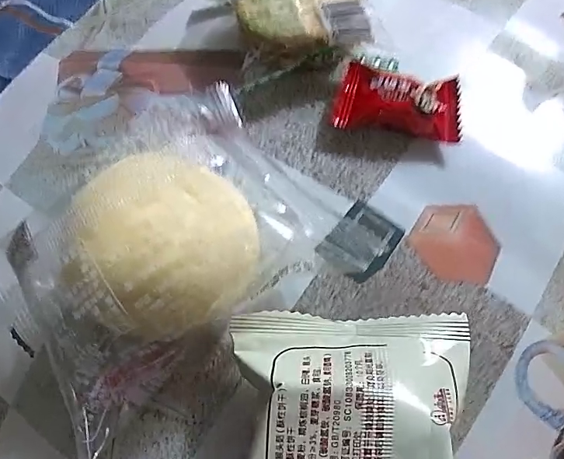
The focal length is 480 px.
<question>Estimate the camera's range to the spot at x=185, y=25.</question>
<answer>20.6 centimeters</answer>
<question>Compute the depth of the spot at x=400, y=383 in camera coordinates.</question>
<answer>10.2 centimeters</answer>
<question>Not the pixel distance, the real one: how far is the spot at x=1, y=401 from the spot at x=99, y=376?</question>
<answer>6.3 centimeters</answer>
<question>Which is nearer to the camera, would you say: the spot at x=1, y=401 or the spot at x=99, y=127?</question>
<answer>The spot at x=1, y=401</answer>
